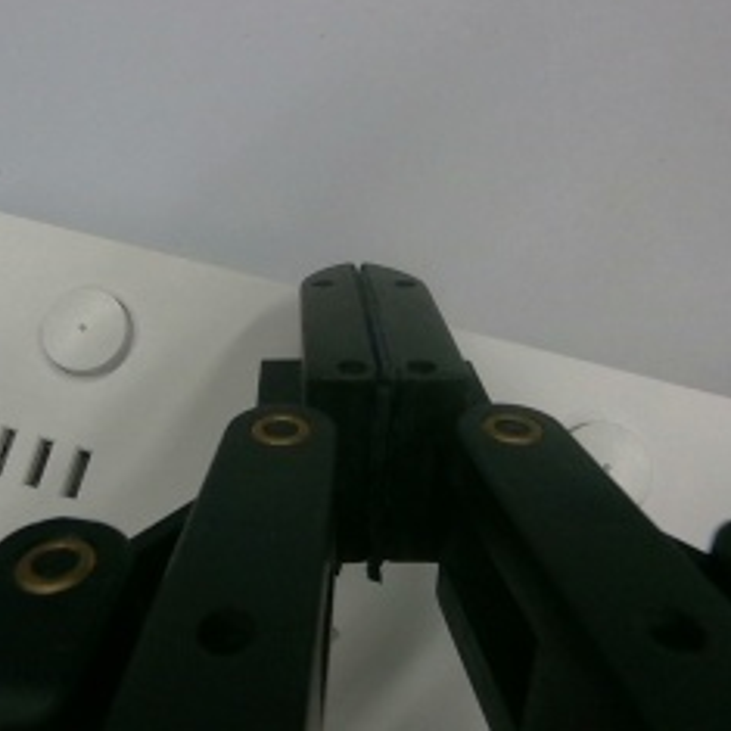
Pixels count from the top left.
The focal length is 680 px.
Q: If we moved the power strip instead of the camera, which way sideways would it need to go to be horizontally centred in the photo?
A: right
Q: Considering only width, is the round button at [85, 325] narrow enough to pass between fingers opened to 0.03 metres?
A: yes
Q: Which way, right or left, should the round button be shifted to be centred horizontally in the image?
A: right
